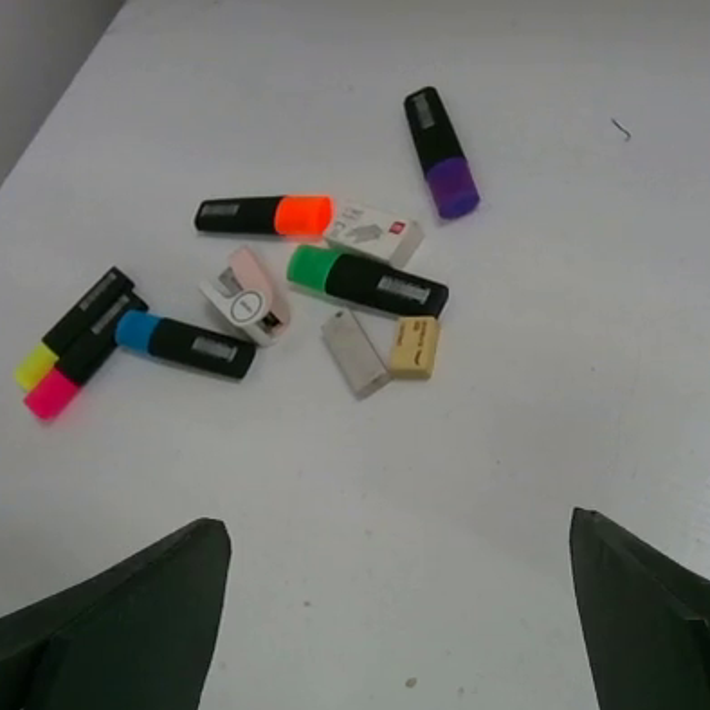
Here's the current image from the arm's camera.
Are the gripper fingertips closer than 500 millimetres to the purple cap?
Yes.

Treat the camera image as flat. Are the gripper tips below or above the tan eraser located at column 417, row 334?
Below.

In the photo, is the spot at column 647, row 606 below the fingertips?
Yes.

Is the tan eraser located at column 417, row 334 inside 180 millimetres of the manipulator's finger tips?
No.

